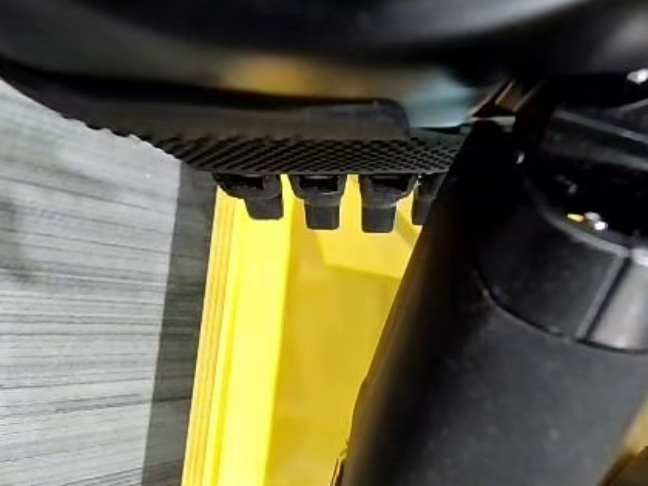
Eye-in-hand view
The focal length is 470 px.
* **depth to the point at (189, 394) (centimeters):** 76
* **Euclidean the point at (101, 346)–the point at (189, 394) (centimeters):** 17
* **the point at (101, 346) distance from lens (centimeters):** 66
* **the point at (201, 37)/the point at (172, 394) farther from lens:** point at (172, 394)
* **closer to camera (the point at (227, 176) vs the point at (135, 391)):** point at (227, 176)
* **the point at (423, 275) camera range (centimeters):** 7
